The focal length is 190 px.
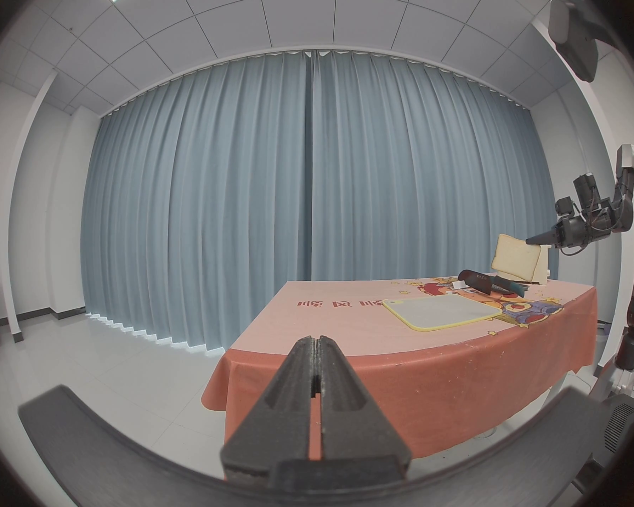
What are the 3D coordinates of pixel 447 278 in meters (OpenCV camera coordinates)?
(0.616, 0.120, 0.763)

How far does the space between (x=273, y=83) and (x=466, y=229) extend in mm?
2119

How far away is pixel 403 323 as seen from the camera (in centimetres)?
33.7

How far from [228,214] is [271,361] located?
1.307 metres

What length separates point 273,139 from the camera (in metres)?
1.245

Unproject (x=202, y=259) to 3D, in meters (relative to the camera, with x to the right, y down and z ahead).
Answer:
(-0.886, 0.054, 1.284)

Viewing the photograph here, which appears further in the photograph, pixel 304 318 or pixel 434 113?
pixel 434 113

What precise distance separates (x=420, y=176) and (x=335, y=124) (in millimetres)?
783

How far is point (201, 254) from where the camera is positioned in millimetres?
1278

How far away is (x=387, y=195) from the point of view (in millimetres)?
1285

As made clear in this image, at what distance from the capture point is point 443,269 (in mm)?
1302

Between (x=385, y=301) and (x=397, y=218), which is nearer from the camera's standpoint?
(x=385, y=301)

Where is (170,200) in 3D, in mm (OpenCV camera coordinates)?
(-1251, -446, 1274)

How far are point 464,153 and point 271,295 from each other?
6.688 feet

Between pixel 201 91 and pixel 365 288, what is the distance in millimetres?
2248

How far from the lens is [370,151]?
4.167 ft

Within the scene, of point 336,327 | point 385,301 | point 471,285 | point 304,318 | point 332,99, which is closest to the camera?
point 336,327

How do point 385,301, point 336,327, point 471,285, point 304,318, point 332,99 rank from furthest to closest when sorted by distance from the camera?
point 332,99
point 471,285
point 385,301
point 304,318
point 336,327

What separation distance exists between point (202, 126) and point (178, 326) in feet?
5.926

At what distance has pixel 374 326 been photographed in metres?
0.338

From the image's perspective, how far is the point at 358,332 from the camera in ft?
1.025

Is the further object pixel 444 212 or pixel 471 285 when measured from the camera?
pixel 444 212

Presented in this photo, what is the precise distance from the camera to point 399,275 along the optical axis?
1.299m
